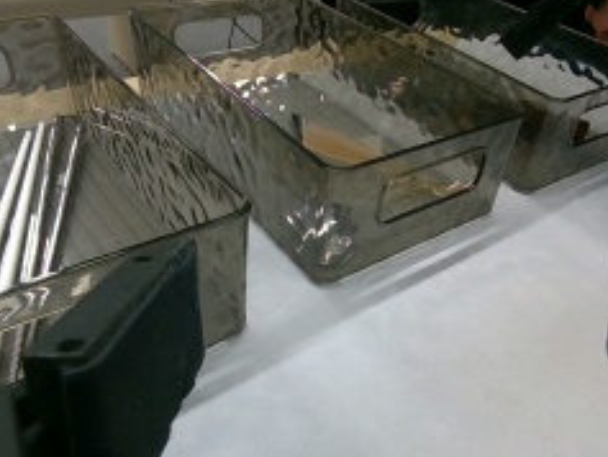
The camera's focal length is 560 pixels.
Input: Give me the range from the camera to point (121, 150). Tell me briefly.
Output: 0.365 m.
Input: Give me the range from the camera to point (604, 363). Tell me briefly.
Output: 0.275 m.
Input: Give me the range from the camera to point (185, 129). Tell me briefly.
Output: 0.401 m.
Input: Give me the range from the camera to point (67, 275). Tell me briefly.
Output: 0.201 m.
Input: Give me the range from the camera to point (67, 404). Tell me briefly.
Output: 0.065 m.
